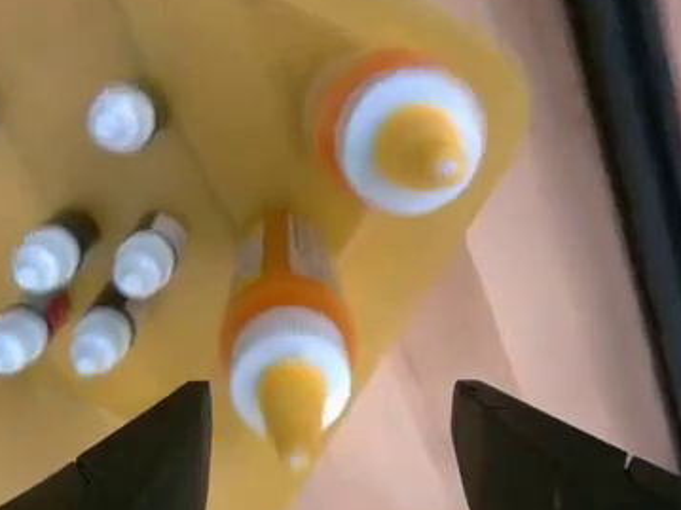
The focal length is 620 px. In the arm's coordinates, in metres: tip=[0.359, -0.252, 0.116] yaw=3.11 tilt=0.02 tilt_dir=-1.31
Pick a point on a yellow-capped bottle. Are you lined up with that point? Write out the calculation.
Yellow-capped bottle: pixel (287, 353)
Going straight down, the gripper lands at: (335, 349)
Gap right in the picture ≈ -0.010 m
Gap up in the picture ≈ 0.000 m
Picture right, in the arm's axes = (cos(yaw), sin(yaw)) = (cos(3.11), sin(3.11)) = (-1.000, 0.032)
Picture up, in the arm's axes = (-sin(yaw), cos(yaw)) = (-0.032, -1.000)
Move = gap right * picture right + gap up * picture up = -0.010 * (-1.000, 0.032) + 0.000 * (-0.032, -1.000) = (0.010, 0.000) m
New position = tip + move = (0.359, -0.252) + (0.010, 0.000) = (0.369, -0.252) m
Distance to move = sqrt(0.010^2 + 0.000^2) = 0.010 m
Lined up (within 0.02 m)? 0.010 < 0.02, so yes
